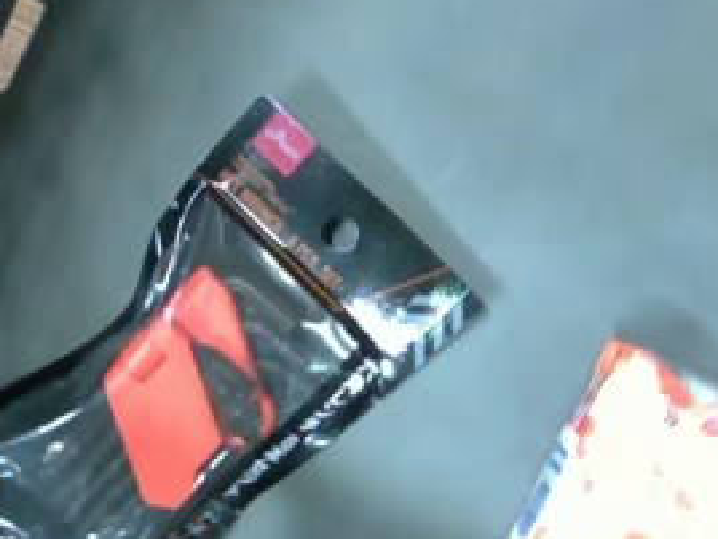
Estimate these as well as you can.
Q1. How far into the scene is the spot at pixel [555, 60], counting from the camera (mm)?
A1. 237 mm

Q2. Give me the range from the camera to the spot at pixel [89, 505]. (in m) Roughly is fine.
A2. 0.23 m

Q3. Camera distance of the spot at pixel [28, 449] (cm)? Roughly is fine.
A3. 23 cm

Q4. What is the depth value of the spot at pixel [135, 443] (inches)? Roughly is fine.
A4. 9 in

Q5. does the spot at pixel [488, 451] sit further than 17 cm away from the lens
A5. yes

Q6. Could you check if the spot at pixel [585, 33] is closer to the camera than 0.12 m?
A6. no

